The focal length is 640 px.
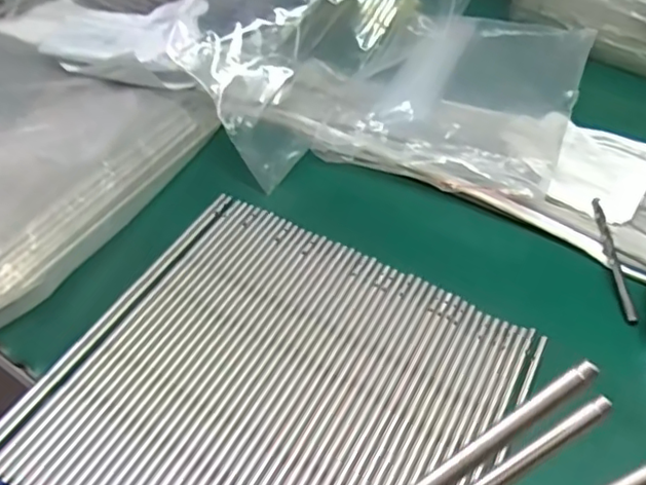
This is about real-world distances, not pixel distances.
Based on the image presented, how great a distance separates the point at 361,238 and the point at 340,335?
0.097m

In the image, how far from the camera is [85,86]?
1.752ft

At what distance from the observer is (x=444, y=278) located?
0.492 meters

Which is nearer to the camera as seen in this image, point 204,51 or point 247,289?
point 247,289

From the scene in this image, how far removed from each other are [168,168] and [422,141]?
21.1cm

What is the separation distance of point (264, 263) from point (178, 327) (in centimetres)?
7.7

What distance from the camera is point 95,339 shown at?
41.5 centimetres

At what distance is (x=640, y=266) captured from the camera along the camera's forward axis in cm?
46.5

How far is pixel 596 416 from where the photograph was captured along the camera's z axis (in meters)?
0.161

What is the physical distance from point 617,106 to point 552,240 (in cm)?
25.4

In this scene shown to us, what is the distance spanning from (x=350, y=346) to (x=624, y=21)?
425mm

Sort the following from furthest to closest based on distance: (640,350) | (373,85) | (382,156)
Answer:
(373,85) > (382,156) > (640,350)

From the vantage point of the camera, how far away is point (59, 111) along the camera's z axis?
508mm

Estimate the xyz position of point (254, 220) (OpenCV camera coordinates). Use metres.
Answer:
(-0.054, -0.017, 0.497)

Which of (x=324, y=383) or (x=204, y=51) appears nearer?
(x=324, y=383)

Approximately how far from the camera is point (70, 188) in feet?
1.568

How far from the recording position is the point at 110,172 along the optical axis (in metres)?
0.494

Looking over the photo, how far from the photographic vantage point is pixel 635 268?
0.465m

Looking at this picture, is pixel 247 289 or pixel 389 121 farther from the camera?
pixel 389 121

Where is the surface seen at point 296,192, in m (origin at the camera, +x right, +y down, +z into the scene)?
(-0.022, -0.041, 0.531)

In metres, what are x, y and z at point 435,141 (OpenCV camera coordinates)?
(0.093, -0.084, 0.532)

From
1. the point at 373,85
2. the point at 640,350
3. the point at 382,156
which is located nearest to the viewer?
the point at 640,350

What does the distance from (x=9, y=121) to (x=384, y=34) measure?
0.307 m
